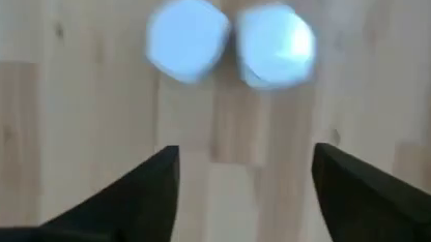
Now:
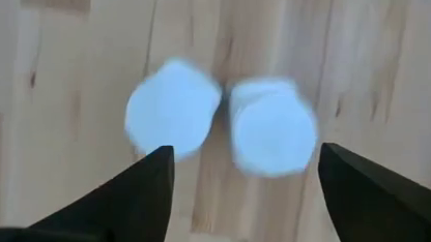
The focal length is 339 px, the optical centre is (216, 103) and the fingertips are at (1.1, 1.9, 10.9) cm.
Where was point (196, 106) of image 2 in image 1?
[206, 28]
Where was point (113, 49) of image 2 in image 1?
out of view
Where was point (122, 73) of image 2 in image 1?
[139, 17]
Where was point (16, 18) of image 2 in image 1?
out of view
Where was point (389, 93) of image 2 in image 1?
[381, 21]
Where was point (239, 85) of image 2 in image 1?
[245, 13]
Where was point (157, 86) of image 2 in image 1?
[175, 15]
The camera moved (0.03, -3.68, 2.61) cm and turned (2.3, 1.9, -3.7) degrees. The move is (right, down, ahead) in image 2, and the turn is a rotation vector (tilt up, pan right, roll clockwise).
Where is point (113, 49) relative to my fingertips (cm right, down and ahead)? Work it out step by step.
Same point in image 1: out of view, so can't triangulate
Estimated depth ≈ 22.9 cm
Right of the camera = (x − centre x) × depth / focal length = (113 − 216) × 22.9 / 339 = -7.0 cm
Down from the camera = (y − centre y) × depth / focal length = (49 − 103) × 22.9 / 339 = -3.6 cm
From the fingertips = (right, down, depth) − fingertips = (-7.0, -3.6, 22.9) − (1.1, 1.9, 10.9) = (-8.1, -5.5, 12.0) cm
Is that point where the fingertips would close? no
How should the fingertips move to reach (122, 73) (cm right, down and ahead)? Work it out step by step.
Same point in image 1: (139, 17)
Lens distortion: small
With the camera's turn undone = (139, 17) rotated by (-2.3, -1.9, 3.7) degrees = (133, 26)
Disparity in y = 26 − 73 = -47 px
Pixels from centre = 26 − 103 = -77 px
Depth = (focal length × move down − pixels from centre × move ahead) / disparity = (339 × (-3.68) − (-77) × 2.61) / (-47) = (-1247.52 − (-200.97)) / (-47) = -1046.55 / (-47) = 22.3 cm
Right of the camera = (x − centre x) × depth / focal length = (122 − 216) × 22.3 / 339 = -6.2 cm
Down from the camera = (y − centre y) × depth / focal length = (73 − 103) × 22.3 / 339 = -2.0 cm
From the fingertips = (right, down, depth) − fingertips = (-6.2, -2.0, 22.3) − (1.1, 1.9, 10.9) = (-7.3, -3.9, 11.4) cm
Is that point where the fingertips would close? no
